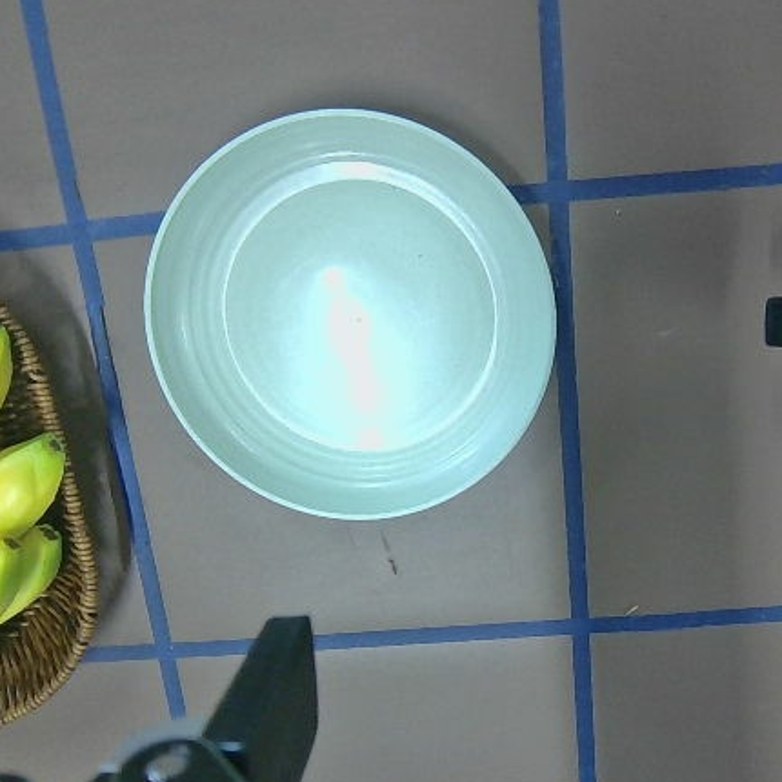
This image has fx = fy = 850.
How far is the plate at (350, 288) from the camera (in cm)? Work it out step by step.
True size ≈ 19.5 cm
Edges: (350, 110), (350, 519)
Apparent size = 519 - 110 = 409 px
Depth = focal length * true size / apparent size = 850 * 19.5 / 409 = 40.5 cm
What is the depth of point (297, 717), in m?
0.133
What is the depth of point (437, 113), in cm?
40.1
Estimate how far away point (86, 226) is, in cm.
41.9
